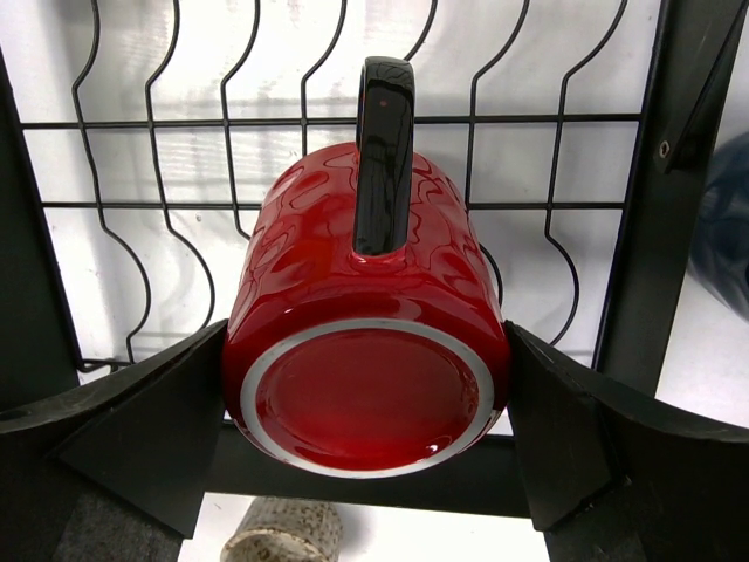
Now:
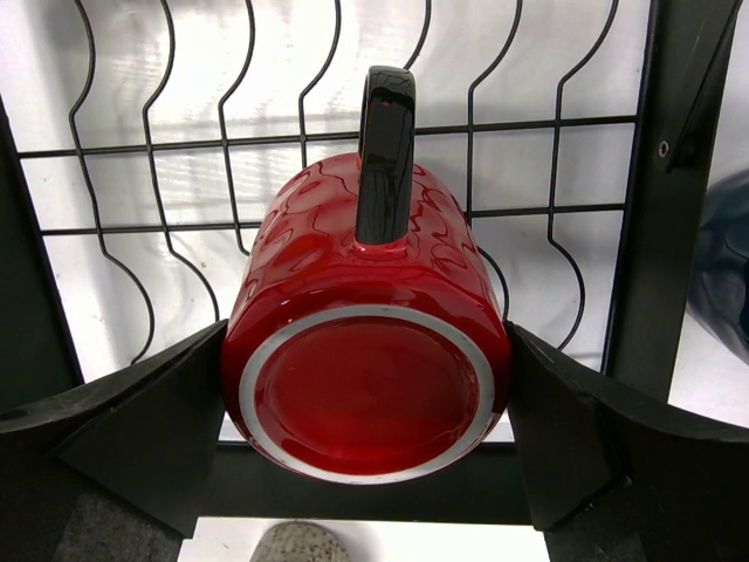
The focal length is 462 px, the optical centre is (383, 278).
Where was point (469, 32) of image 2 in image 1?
[476, 21]
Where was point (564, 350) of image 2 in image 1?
[558, 344]
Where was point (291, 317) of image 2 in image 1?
moved
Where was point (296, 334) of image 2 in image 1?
moved
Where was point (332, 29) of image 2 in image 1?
[338, 13]
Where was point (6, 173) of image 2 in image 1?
[8, 144]
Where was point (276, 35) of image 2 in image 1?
[281, 16]
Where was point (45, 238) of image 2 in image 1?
[45, 210]
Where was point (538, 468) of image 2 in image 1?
on the gripper
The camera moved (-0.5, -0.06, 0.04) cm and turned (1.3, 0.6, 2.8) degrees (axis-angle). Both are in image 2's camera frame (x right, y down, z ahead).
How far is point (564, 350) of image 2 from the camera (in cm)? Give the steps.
Same point in image 1: (558, 344)
Lens distortion: small
Without the rotation = (558, 344) rotated by (-1.3, -0.6, -2.8) degrees = (556, 346)
Shift in x = 556 - 564 = -8 px, too small to triangulate
Depth by eye ≈ 24.4 cm
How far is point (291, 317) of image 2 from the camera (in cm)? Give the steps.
Same point in image 1: it moved, so can't triangulate
Depth by eye ≈ 10.3 cm
